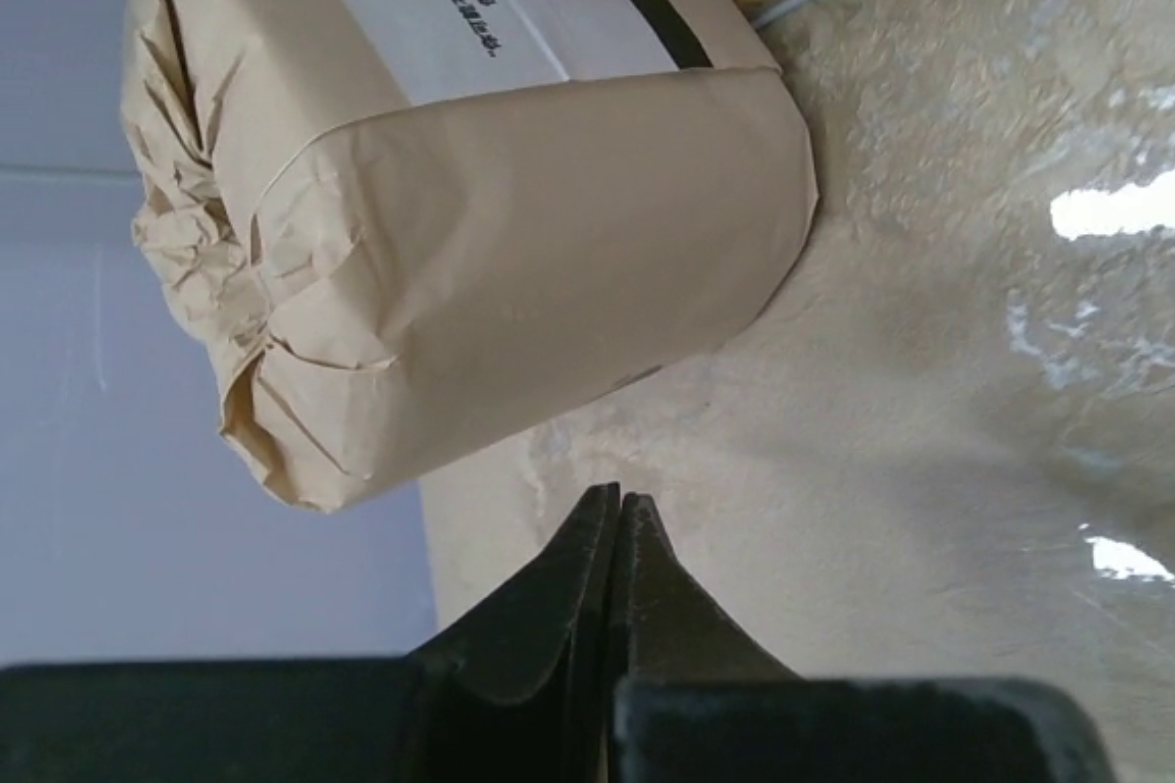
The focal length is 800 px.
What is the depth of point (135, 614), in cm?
33.8
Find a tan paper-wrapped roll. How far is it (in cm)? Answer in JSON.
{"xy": [478, 170], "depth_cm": 12.3}
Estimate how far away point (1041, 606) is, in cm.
16.3
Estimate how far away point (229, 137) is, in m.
0.12
